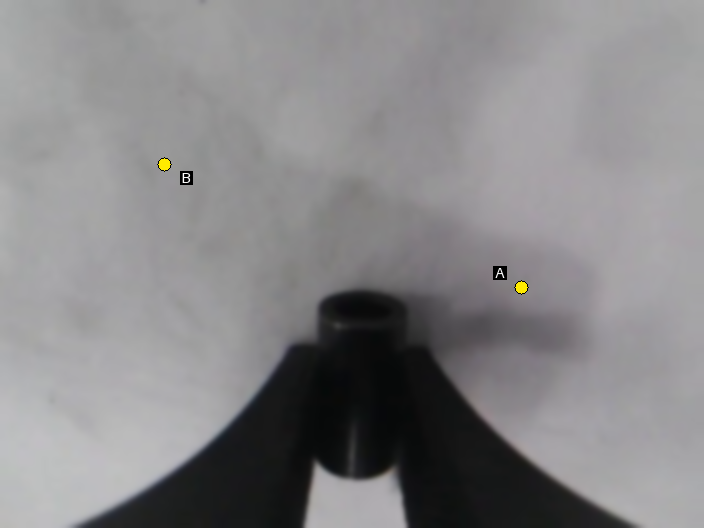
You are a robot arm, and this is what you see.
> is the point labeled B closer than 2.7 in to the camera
No
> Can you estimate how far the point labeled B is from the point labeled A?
2.9 in
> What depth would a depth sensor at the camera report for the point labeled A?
4.3 in
